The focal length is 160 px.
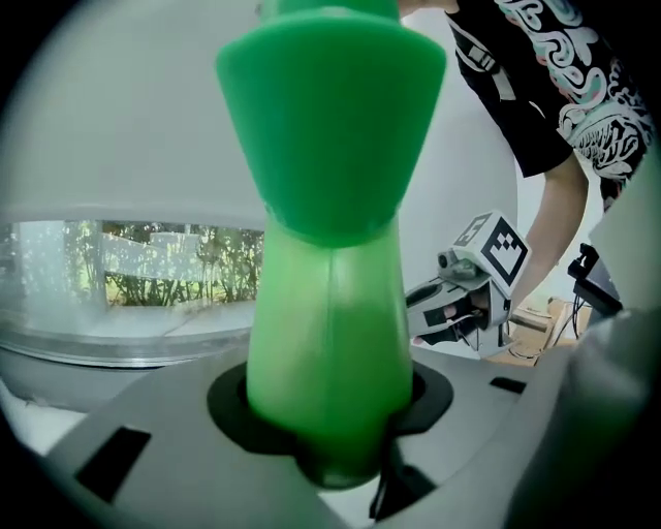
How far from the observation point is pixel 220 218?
256 millimetres

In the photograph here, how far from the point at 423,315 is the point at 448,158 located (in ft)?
1.330

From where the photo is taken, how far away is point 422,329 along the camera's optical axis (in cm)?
16.1

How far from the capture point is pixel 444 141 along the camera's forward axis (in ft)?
0.955

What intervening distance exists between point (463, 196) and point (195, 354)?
0.699 m

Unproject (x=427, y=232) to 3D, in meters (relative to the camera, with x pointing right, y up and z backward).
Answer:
(0.255, 0.081, -0.373)

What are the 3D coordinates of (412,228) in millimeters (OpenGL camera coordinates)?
(227, 97, -400)

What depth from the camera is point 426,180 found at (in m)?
0.355

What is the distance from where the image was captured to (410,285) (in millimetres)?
411

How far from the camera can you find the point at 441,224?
34.4 centimetres

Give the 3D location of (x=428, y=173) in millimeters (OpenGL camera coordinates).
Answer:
(262, 245, -347)

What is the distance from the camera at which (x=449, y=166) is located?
301 mm

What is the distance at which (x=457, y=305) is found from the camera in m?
0.153

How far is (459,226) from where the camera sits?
0.314 meters
